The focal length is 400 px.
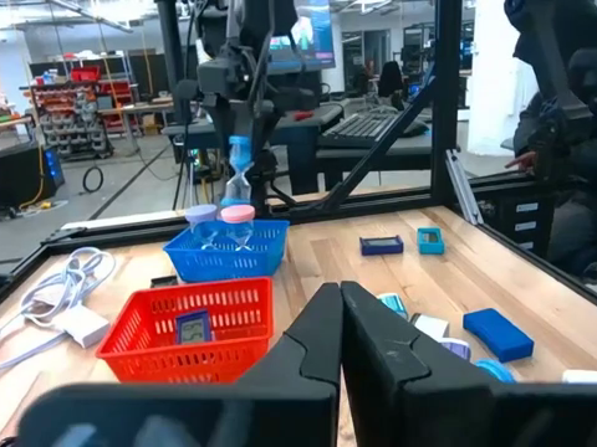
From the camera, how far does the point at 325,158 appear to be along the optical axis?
103.8cm

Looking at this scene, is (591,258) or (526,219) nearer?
(526,219)

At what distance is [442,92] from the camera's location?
0.711 m

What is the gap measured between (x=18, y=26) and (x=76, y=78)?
2.277 feet

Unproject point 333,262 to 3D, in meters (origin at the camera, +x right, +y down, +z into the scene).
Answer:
(0.052, 0.057, 0.587)

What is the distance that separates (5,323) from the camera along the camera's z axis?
1.647 feet

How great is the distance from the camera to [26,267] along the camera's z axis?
631 mm

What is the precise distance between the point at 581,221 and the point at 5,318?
4.624 ft

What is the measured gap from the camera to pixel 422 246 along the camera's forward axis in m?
0.588

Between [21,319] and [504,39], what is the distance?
402.5 cm

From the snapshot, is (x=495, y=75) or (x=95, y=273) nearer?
(x=95, y=273)

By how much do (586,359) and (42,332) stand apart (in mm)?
581

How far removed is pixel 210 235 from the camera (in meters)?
0.552

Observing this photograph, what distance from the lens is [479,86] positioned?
3.701 m

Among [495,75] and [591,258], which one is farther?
[495,75]

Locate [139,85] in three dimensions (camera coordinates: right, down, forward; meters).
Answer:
(-1.800, -1.574, 4.592)

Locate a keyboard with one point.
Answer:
(368,122)

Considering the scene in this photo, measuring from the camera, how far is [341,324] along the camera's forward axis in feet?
0.258
